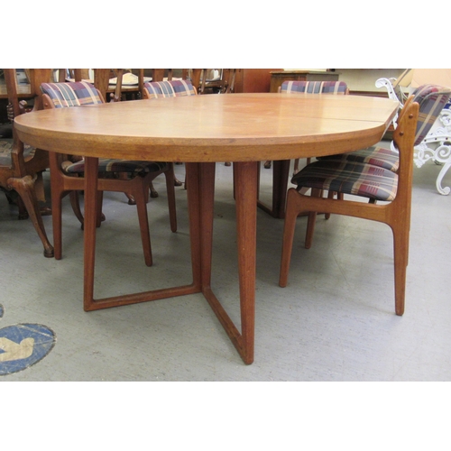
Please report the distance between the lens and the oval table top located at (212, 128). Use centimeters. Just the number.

167.2

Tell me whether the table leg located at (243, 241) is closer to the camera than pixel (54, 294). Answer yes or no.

yes

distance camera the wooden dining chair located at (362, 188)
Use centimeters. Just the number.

213.6

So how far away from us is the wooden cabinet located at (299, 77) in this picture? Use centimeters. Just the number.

457.7

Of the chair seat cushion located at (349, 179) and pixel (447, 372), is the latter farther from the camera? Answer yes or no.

no

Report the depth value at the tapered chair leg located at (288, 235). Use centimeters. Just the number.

227.4

